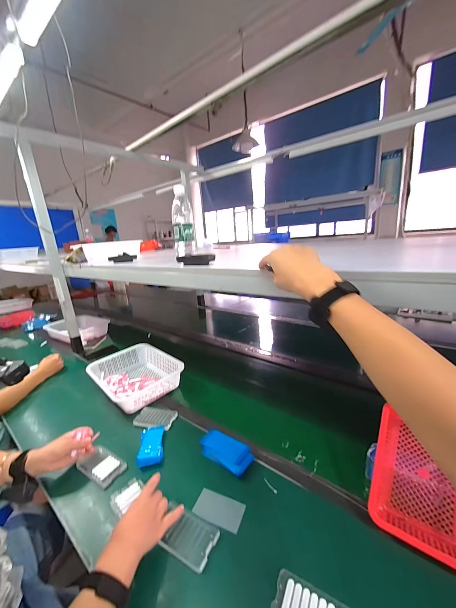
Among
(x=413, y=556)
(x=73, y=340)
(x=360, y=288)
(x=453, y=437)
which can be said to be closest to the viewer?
(x=453, y=437)

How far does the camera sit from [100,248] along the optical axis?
122.5 centimetres

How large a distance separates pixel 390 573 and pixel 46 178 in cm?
261.5

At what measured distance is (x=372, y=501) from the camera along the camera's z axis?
1.498 feet

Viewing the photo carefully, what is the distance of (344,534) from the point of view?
46.1 centimetres

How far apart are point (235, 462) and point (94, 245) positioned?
3.680ft

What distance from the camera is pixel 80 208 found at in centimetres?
242.8

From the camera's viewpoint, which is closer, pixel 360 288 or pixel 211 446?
pixel 211 446

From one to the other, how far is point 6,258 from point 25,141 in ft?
4.39

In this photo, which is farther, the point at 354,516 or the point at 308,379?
the point at 308,379

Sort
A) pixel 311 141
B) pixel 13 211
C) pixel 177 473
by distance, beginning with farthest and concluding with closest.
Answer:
pixel 13 211 → pixel 311 141 → pixel 177 473

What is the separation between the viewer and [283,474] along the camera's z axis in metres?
0.56

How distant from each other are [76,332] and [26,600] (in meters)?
0.85

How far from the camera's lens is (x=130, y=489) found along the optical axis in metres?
0.54

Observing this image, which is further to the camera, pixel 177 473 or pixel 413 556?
pixel 177 473

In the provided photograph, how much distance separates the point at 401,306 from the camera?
4.696 ft

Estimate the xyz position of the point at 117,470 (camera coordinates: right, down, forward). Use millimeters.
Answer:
(-264, 396, 594)

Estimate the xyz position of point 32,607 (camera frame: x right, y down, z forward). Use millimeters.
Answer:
(-403, 627, 514)

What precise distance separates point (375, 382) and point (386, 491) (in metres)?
0.38

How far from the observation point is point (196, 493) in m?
0.54

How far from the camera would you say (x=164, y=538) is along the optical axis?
45.3 cm

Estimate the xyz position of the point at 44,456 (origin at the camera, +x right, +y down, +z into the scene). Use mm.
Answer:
(-423, 351, 572)

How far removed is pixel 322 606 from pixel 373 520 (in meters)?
0.16
